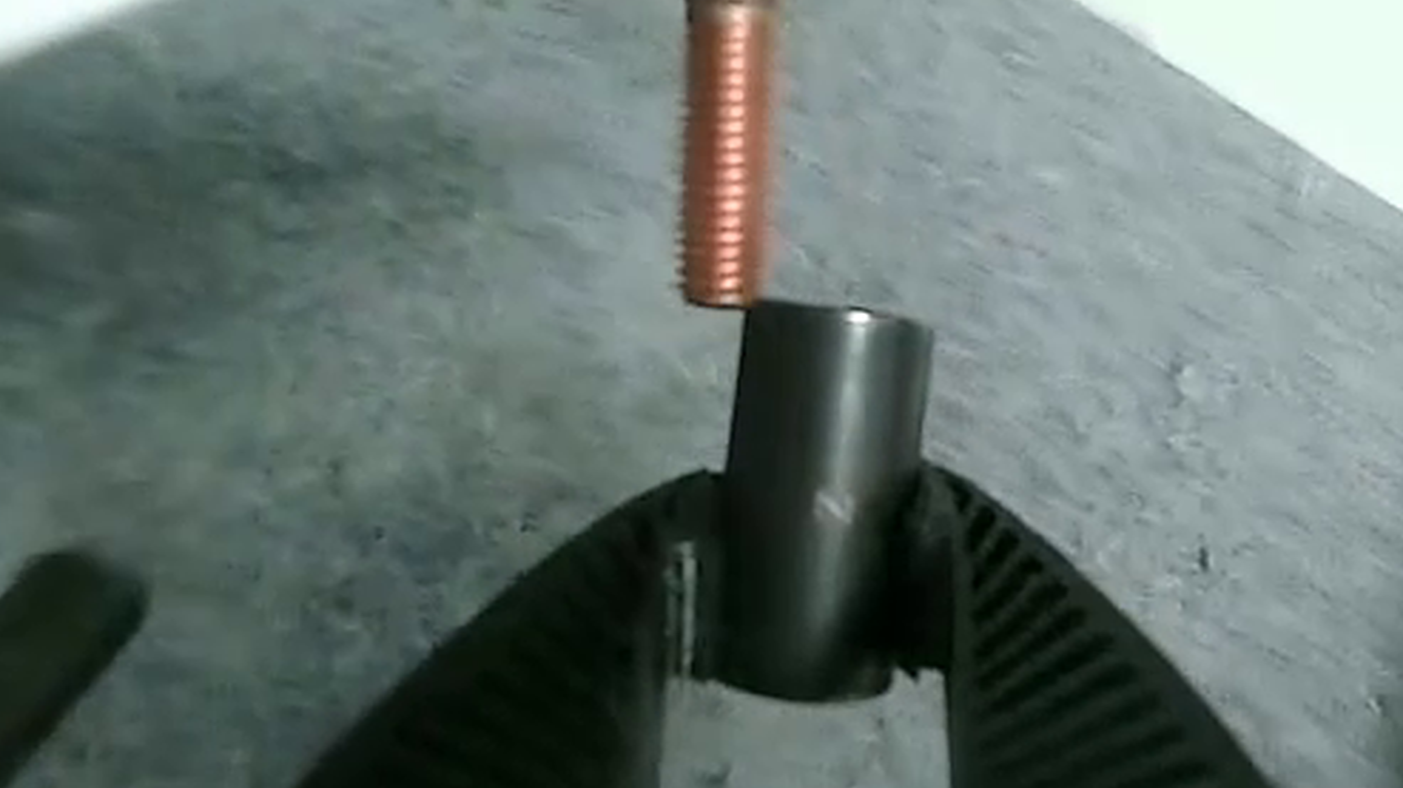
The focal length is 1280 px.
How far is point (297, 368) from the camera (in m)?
0.246
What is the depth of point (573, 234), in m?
0.300
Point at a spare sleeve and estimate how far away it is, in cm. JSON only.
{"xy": [24, 669], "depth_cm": 18.0}
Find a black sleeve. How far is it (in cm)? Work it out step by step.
Pixel: (823, 405)
Endpoints: (785, 697), (834, 307)
Size in pixels = √((834 - 785)² + (697 - 307)²) = 393 px
Real size ≈ 3.7 cm
Depth = focal length · real size / size in pixels = 1280 · 3.7 / 393 = 12.1 cm
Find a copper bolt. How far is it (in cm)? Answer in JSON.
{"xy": [727, 92], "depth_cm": 12.7}
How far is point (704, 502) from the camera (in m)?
0.124
